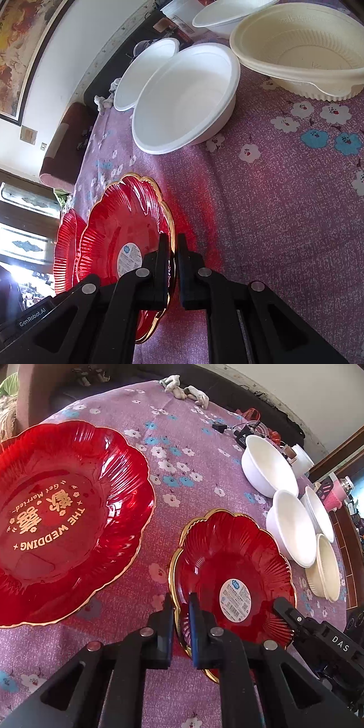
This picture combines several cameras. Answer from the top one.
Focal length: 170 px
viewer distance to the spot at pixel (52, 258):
2147 mm
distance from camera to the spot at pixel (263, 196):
109 mm
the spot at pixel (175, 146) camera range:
128 mm
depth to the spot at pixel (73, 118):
1408 mm
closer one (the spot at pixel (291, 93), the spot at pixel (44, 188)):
the spot at pixel (291, 93)
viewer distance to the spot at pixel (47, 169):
1051 mm
